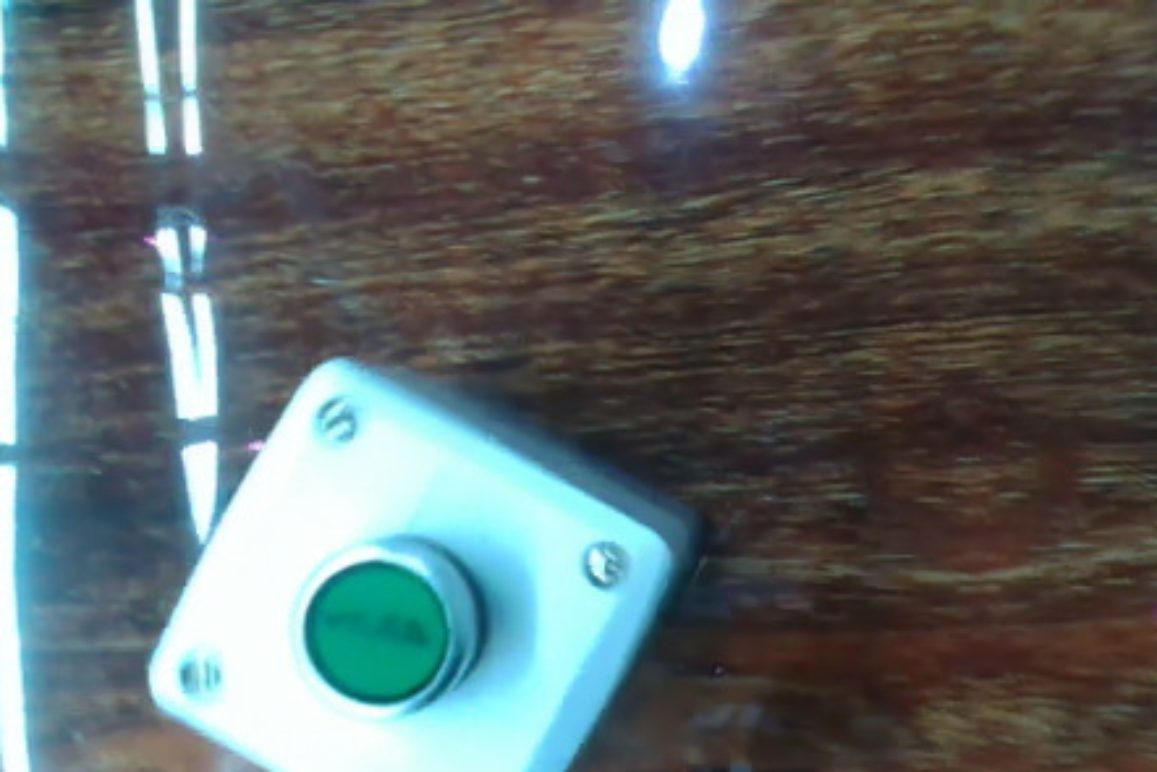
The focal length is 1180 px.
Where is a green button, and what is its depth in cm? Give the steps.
Position in the image: (378, 631)
Edge pixels: (307, 634), (448, 634)
Size in pixels = 448 - 307 = 141 px
Physical size ≈ 2.3 cm
Distance = focal length · physical size / size in pixels = 1180 · 2.3 / 141 = 19.2 cm
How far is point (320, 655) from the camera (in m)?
0.195
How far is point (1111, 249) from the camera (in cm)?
27.2
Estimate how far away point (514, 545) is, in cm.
20.5
